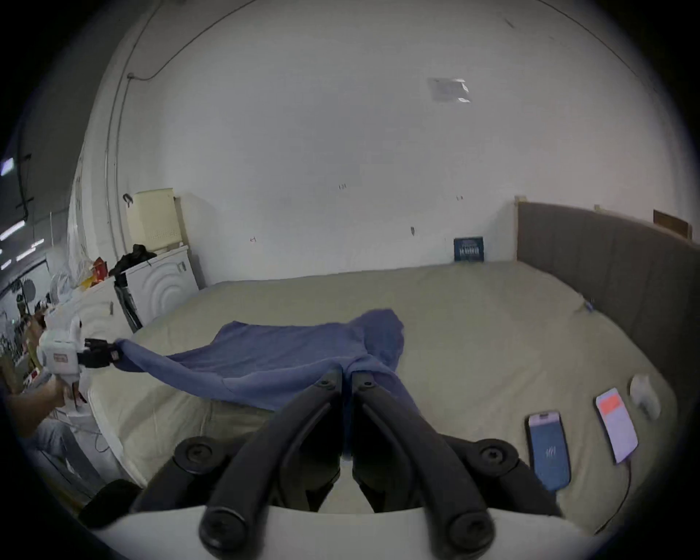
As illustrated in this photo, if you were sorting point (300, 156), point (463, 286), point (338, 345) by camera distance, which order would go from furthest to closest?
point (300, 156)
point (463, 286)
point (338, 345)

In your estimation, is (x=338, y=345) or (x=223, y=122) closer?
(x=338, y=345)

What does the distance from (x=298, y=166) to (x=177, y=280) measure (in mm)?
1146

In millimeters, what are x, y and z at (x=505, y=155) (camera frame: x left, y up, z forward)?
(-849, 680, 780)

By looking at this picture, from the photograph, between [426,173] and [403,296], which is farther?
[426,173]

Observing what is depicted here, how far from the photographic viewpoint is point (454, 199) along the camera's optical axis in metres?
0.942

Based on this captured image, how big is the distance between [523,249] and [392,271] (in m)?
0.697

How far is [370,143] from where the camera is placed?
0.920 m

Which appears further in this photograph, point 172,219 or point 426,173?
point 172,219

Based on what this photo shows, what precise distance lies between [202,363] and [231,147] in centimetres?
129.9

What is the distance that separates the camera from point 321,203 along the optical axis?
1.083 m

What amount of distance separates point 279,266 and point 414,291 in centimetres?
87.4

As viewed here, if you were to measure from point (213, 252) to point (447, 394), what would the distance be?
1.640m

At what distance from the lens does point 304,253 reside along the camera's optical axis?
1205 mm

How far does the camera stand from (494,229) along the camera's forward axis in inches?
37.17

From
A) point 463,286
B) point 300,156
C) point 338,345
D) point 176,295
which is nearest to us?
point 338,345

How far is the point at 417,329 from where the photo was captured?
20.55 inches

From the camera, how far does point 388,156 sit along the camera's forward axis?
93.0 cm

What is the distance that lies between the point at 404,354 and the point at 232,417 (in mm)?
397

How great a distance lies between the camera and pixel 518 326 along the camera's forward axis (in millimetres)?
414

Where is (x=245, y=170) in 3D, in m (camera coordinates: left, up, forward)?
(0.658, 0.693, 1.078)

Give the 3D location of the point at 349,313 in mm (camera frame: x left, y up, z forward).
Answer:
(3, -109, 674)

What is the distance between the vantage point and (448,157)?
86.8cm
